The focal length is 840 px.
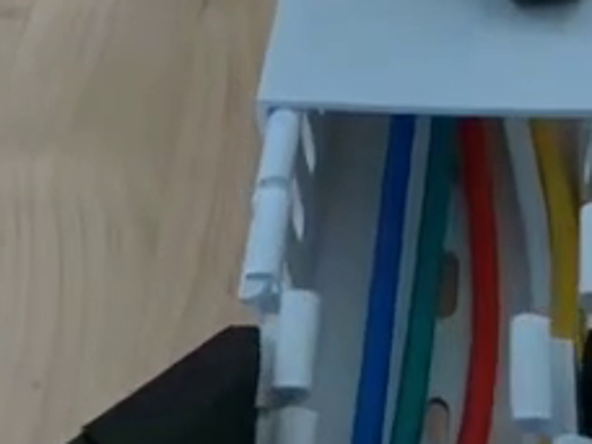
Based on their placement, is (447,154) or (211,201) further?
(211,201)

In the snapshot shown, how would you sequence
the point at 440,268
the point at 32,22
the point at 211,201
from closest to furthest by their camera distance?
1. the point at 440,268
2. the point at 211,201
3. the point at 32,22

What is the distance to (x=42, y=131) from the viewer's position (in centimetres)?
18.9

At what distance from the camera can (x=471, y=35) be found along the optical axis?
11.2 cm

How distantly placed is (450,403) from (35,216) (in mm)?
94

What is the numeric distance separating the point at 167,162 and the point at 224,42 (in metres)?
0.035

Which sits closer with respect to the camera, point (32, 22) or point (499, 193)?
point (499, 193)

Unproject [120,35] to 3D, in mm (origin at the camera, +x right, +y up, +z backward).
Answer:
(-41, 44, -203)

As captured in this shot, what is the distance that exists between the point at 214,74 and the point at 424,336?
8.5 cm

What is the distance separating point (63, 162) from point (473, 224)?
90 mm

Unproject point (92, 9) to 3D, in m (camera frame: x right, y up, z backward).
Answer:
(-0.050, 0.052, -0.210)

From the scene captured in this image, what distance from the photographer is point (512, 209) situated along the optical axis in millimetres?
146

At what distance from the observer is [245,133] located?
0.178 m

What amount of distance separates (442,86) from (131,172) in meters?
0.088

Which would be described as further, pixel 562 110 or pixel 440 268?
pixel 440 268

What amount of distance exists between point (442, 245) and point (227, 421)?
68 millimetres

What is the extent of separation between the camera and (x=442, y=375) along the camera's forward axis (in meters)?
0.135

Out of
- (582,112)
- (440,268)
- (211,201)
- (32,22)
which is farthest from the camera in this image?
(32,22)

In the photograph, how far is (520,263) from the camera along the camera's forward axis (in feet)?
0.464

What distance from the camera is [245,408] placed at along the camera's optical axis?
94mm

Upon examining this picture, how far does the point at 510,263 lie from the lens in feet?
0.466

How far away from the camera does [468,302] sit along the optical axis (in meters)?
0.140

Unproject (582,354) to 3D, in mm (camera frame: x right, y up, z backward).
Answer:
(36, -17, -104)
